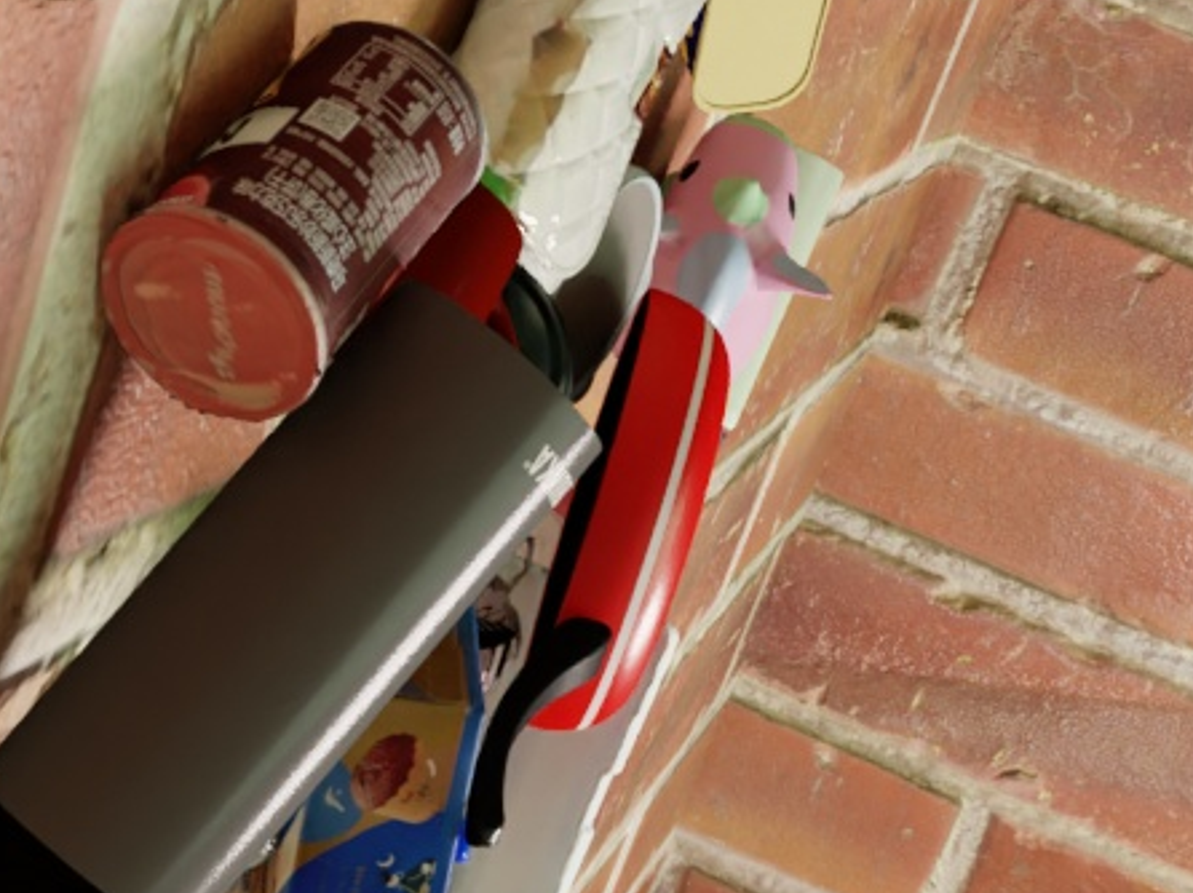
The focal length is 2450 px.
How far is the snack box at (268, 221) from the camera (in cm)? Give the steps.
Edges: (146, 376), (456, 66)
Physical size ≈ 13.2 cm
Size in the image = √((456 - 146)² + (376 - 66)²) = 438 px
Depth = focal length · physical size / size in the image = 2450 · 13.2 / 438 = 73.8 cm
